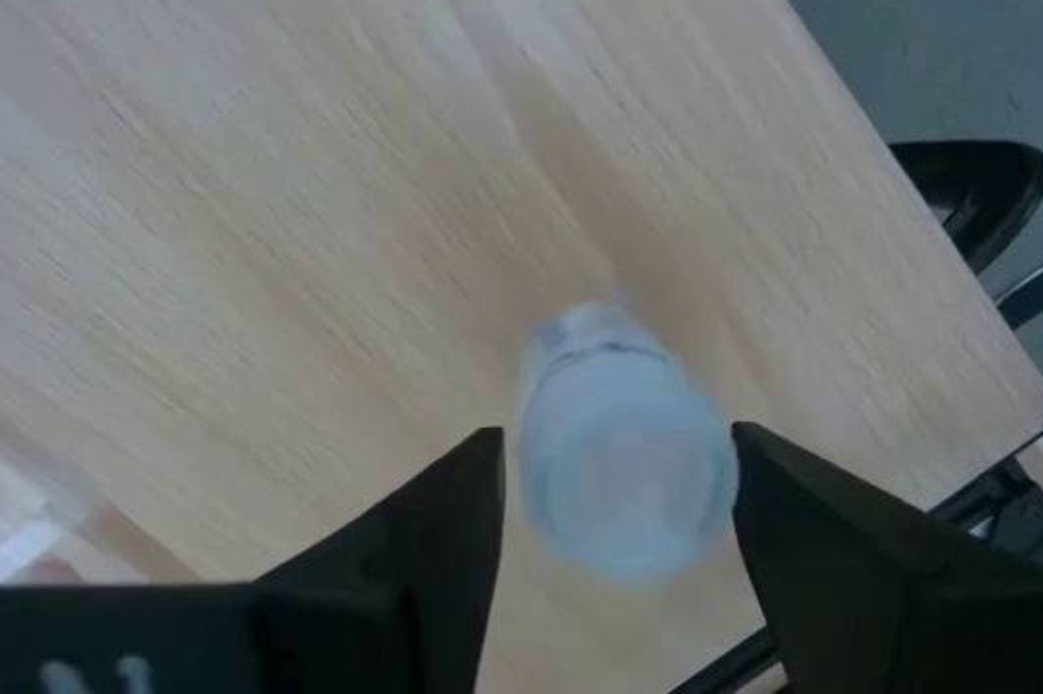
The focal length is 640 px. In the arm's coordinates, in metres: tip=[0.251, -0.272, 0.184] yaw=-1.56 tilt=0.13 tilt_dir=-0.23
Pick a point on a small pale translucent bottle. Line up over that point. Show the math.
Small pale translucent bottle: at (622, 449)
Going straight down, the gripper lands at: (615, 457)
Error right in the image ≈ -0.001 m
Error up in the image ≈ 0.008 m
Image right, in the arm's axes = (cos(yaw), sin(yaw)) = (cos(-1.56), sin(-1.56)) = (0.011, -1.000)
Image up, in the arm's axes = (-sin(yaw), cos(yaw)) = (1.000, 0.011)
Move = error right * image right + error up * image up = -0.001 * (0.011, -1.000) + 0.008 * (1.000, 0.011) = (0.008, 0.001) m
Target = tip + move = (0.251, -0.272) + (0.008, 0.001) = (0.259, -0.271) m
Distance to move = sqrt(0.008^2 + 0.001^2) = 0.008 m
Lined up before moving (within 0.02 m)? 0.008 < 0.02, so yes
